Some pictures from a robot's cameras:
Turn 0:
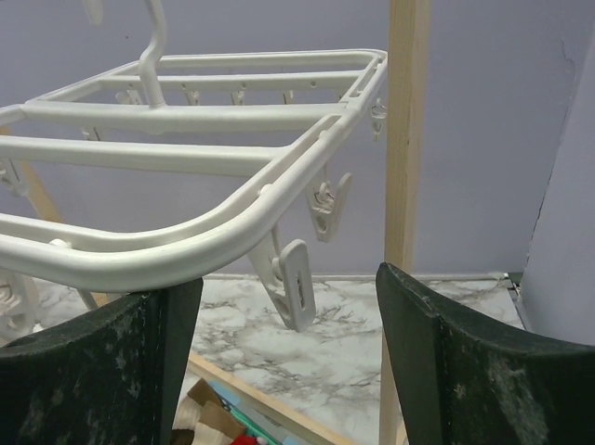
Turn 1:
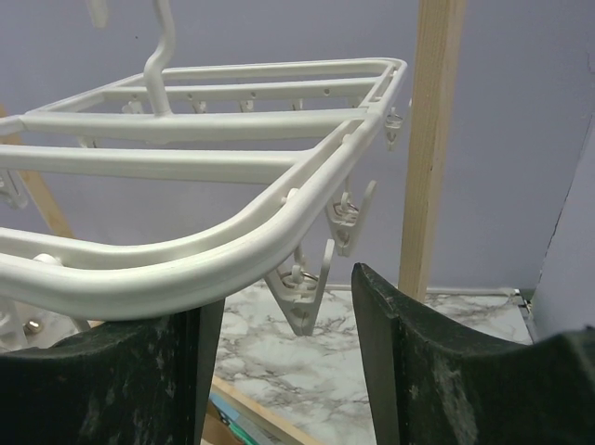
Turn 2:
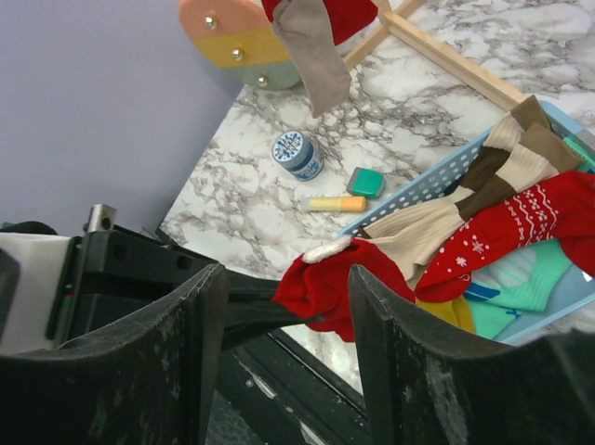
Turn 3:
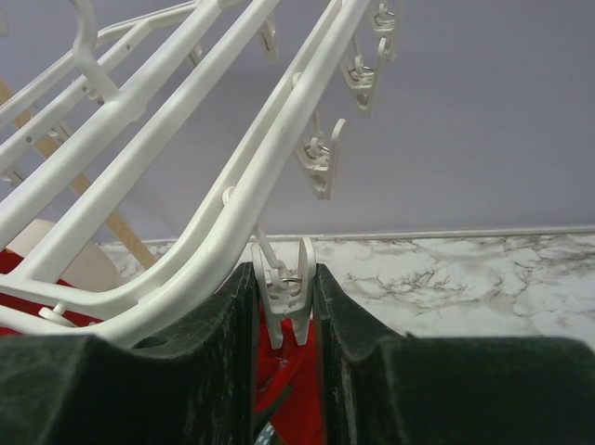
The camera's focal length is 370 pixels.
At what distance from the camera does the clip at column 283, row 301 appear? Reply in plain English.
The clip at column 283, row 301 appears at a camera distance of 13.3 cm.
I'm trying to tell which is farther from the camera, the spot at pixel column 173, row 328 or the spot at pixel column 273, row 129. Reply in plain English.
Seen from the camera, of the spot at pixel column 173, row 328 and the spot at pixel column 273, row 129 the further one is the spot at pixel column 273, row 129.
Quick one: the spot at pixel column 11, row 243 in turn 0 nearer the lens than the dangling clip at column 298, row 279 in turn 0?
yes
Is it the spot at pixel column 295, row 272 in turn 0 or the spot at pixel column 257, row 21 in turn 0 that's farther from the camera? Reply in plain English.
In terms of distance to the camera, between the spot at pixel column 295, row 272 in turn 0 and the spot at pixel column 257, row 21 in turn 0 the larger belongs to the spot at pixel column 257, row 21 in turn 0.
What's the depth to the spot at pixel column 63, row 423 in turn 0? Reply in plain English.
The photo places the spot at pixel column 63, row 423 in turn 0 at a depth of 6.6 cm.
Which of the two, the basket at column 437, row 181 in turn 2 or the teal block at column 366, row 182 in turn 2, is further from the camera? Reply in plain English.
Of the two, the basket at column 437, row 181 in turn 2 and the teal block at column 366, row 182 in turn 2, the farther is the teal block.
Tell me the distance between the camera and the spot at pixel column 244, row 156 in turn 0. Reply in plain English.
Looking through the camera, the spot at pixel column 244, row 156 in turn 0 is about 18.6 cm away.
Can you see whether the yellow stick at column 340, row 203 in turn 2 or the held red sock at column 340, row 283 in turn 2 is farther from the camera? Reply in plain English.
Comparing how far the yellow stick at column 340, row 203 in turn 2 and the held red sock at column 340, row 283 in turn 2 are from the camera, the farther is the yellow stick.
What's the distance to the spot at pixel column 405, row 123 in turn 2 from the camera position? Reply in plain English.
The camera sees the spot at pixel column 405, row 123 in turn 2 at a depth of 59.0 cm.
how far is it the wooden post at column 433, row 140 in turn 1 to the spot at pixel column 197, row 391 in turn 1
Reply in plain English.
distance from the wooden post at column 433, row 140 in turn 1 to the spot at pixel column 197, row 391 in turn 1 is roughly 13.4 cm
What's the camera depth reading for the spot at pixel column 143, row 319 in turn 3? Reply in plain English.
Measured from the camera, the spot at pixel column 143, row 319 in turn 3 is 9.6 cm away.
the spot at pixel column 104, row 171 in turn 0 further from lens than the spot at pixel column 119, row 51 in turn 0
yes
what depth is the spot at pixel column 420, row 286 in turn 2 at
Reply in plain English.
The z-distance from the camera to the spot at pixel column 420, row 286 in turn 2 is 44.2 cm.
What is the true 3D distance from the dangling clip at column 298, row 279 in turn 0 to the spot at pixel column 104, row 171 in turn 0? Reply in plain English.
The spot at pixel column 104, row 171 in turn 0 lies at a distance from the dangling clip at column 298, row 279 in turn 0 of about 67.5 cm.
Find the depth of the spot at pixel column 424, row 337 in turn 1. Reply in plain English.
From where the picture was taken, the spot at pixel column 424, row 337 in turn 1 is about 7.1 cm away.
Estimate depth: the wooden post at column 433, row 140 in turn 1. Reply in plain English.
The camera is separated from the wooden post at column 433, row 140 in turn 1 by 15.9 cm.
